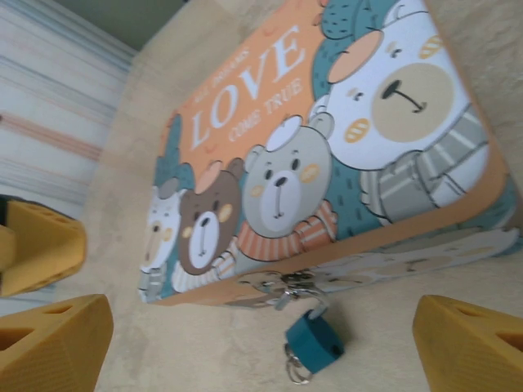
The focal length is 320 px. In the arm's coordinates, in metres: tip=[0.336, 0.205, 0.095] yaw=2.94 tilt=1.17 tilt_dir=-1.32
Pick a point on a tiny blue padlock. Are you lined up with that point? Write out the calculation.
Tiny blue padlock: pixel (315, 340)
Going straight down, the gripper lands at: (394, 331)
Gap right in the picture ≈ -0.028 m
Gap up in the picture ≈ -0.003 m
Picture right, in the arm's axes = (cos(yaw), sin(yaw)) = (cos(2.94), sin(2.94)) = (-0.980, 0.200)
Picture up, in the arm's axes = (-sin(yaw), cos(yaw)) = (-0.200, -0.980)
Move = gap right × picture right + gap up × picture up = -0.028 × (-0.980, 0.200) + (-0.003) × (-0.200, -0.980) = (0.028, -0.003) m
New position = tip + move = (0.336, 0.205) + (0.028, -0.003) = (0.364, 0.202) m
Distance to move = √(0.028² + (-0.003)²) = 0.028 m
Lined up (within 0.02 m)? 0.028 ≥ 0.02, so no
